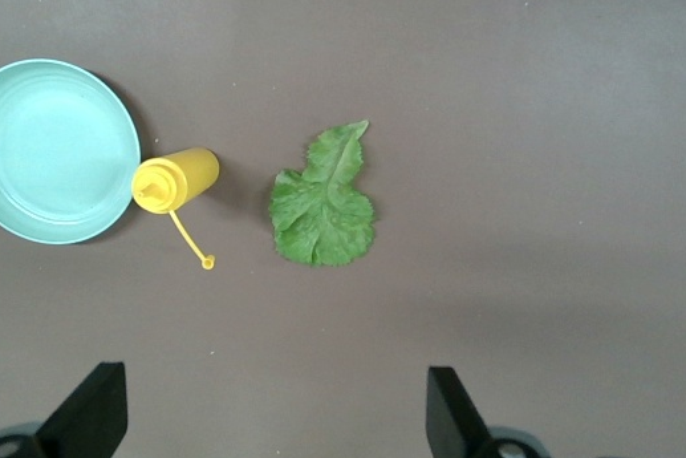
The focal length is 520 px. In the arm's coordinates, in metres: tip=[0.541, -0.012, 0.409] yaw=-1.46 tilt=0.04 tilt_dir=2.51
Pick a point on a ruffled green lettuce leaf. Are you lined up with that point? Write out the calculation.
Ruffled green lettuce leaf: at (324, 201)
Where the gripper would land: (312, 191)
Error right in the image ≈ 0.013 m
Error up in the image ≈ -0.010 m
Image right, in the arm's axes = (cos(yaw), sin(yaw)) = (cos(-1.46), sin(-1.46)) = (0.111, -0.994)
Image up, in the arm's axes = (-sin(yaw), cos(yaw)) = (0.994, 0.111)
Move = error right * image right + error up * image up = 0.013 * (0.111, -0.994) + (-0.010) * (0.994, 0.111) = (-0.008, -0.014) m
New position = tip + move = (0.541, -0.012) + (-0.008, -0.014) = (0.533, -0.026) m
Length of the move = sqrt((-0.008)^2 + (-0.014)^2) = 0.016 m
Lined up (within 0.02 m)? 0.016 < 0.02, so yes
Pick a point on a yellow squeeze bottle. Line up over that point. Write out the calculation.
Yellow squeeze bottle: at (178, 181)
Where the gripper would land: (312, 191)
Error right in the image ≈ -0.107 m
Error up in the image ≈ 0.031 m
Image right, in the arm's axes = (cos(yaw), sin(yaw)) = (cos(-1.46), sin(-1.46)) = (0.111, -0.994)
Image up, in the arm's axes = (-sin(yaw), cos(yaw)) = (0.994, 0.111)
Move = error right * image right + error up * image up = -0.107 * (0.111, -0.994) + 0.031 * (0.994, 0.111) = (0.019, 0.110) m
New position = tip + move = (0.541, -0.012) + (0.019, 0.110) = (0.560, 0.098) m
Length of the move = sqrt(0.019^2 + 0.110^2) = 0.112 m
Lined up already (within 0.02 m)? 0.112 >= 0.02, so no
